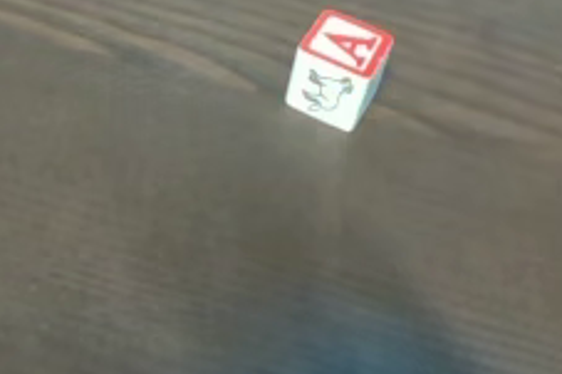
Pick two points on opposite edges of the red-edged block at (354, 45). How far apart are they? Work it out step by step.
Real size ≈ 2.9 cm
Edge pixels: (314, 27), (384, 59)
Apparent size = √((384 - 314)² + (59 - 27)²) = 77 px
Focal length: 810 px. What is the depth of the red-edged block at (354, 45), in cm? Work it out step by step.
Distance = focal length × real size / apparent size = 810 × 2.9 / 77 = 30.5 cm
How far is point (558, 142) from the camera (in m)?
0.33
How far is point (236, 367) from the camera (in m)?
0.24
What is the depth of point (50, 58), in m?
0.32
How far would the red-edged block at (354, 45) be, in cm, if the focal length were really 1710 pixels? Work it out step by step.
Distance = focal length × real size / apparent size = 1710 × 2.9 / 77 = 64.4 cm
